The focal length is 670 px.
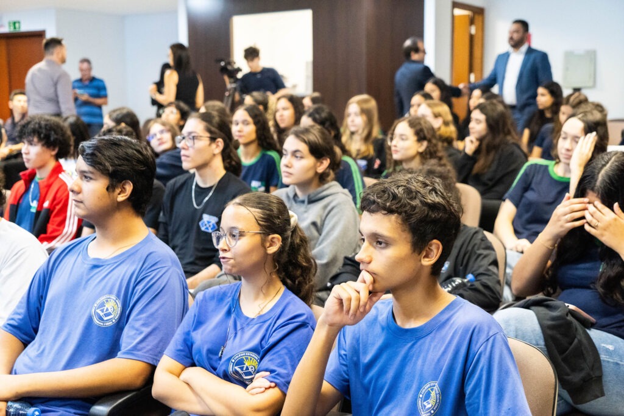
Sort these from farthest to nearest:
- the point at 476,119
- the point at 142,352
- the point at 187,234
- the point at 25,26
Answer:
the point at 25,26, the point at 476,119, the point at 187,234, the point at 142,352

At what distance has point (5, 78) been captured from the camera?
41.3 ft

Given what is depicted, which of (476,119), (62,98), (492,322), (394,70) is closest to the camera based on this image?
(492,322)

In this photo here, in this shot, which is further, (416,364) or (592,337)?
(592,337)

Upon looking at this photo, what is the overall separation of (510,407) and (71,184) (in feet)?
4.44

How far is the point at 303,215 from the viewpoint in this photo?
292 cm

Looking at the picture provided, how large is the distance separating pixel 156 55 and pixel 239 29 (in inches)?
179

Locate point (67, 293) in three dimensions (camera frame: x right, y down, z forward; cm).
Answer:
(-69, 24, 190)

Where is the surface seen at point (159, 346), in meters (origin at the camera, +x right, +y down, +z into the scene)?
(-0.41, 0.37, 1.80)

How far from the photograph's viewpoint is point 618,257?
2.01 meters

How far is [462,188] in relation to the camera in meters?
3.19

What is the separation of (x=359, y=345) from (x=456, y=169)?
10.1 ft

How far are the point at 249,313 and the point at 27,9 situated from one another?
11.8m

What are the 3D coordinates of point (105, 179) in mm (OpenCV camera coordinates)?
(-598, -83, 1954)

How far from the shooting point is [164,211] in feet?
10.6

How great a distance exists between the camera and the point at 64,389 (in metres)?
1.75

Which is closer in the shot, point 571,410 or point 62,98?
point 571,410

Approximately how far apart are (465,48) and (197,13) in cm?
390

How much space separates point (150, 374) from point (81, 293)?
1.00ft

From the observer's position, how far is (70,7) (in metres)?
11.9

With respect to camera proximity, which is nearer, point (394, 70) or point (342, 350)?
point (342, 350)

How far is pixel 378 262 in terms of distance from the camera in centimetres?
138

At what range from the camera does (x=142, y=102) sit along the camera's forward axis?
44.9 ft
